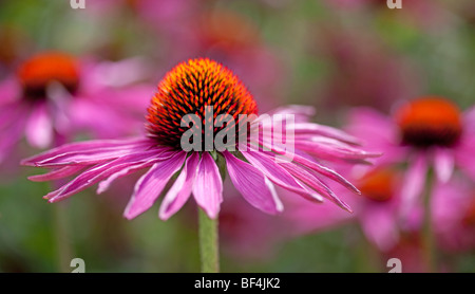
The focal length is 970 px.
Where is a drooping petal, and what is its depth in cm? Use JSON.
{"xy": [88, 152], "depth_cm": 31.4}
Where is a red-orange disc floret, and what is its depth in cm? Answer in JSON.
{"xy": [195, 97], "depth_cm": 32.2}
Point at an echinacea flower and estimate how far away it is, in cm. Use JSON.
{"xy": [206, 163], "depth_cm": 29.3}
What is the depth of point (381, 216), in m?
0.44
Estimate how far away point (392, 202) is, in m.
0.45
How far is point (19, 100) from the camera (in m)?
0.45
